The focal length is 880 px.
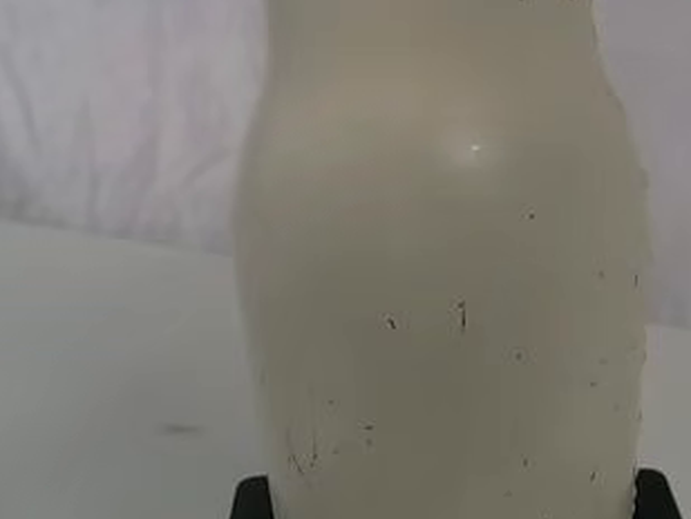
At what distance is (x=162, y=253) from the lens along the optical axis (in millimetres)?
593

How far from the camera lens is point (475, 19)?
0.111m

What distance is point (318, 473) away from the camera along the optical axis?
142mm

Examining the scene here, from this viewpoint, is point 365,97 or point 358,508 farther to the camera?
point 358,508

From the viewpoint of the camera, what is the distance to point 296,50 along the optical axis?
12.1cm

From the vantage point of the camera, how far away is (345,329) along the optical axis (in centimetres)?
12.6

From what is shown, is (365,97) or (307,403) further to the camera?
(307,403)

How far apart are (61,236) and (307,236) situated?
53.6 cm

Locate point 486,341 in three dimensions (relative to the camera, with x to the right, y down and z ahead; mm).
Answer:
(20, 11, 123)

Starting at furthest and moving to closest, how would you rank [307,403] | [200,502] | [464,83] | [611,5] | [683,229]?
1. [683,229]
2. [611,5]
3. [200,502]
4. [307,403]
5. [464,83]

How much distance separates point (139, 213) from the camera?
2.123 ft

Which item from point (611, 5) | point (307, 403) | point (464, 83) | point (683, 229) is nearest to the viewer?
point (464, 83)

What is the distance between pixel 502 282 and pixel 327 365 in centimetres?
2.9

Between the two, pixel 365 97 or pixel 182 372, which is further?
pixel 182 372

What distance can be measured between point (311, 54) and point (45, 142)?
0.576 m

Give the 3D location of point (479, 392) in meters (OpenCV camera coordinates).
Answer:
(0.019, 0.019, 0.127)

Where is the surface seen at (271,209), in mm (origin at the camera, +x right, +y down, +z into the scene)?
(-10, -7, 128)

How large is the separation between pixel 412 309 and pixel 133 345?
1.278ft

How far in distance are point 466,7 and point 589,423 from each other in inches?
2.67

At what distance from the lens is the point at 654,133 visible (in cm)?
48.4

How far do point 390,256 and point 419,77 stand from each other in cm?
2.4

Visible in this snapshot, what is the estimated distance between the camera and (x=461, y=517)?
0.138m

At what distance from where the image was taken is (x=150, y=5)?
1.880 ft
